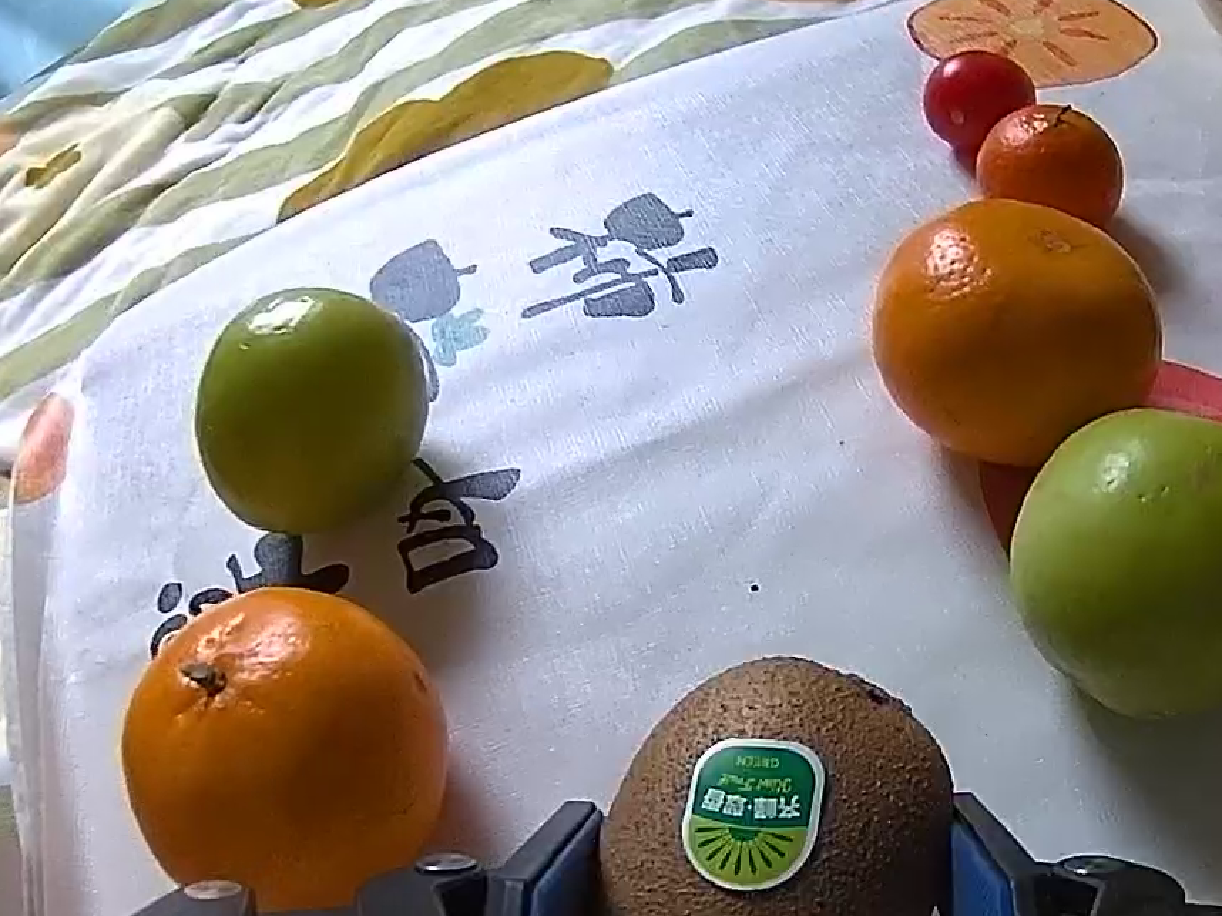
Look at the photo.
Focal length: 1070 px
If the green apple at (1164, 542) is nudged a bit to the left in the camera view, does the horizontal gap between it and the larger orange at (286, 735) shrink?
yes
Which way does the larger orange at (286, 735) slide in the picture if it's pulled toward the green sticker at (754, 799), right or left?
right
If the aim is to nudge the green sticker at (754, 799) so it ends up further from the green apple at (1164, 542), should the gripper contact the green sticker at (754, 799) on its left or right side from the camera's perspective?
right
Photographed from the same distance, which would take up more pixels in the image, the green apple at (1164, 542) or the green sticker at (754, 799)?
the green apple
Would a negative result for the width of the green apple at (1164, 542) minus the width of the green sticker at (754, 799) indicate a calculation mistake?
yes
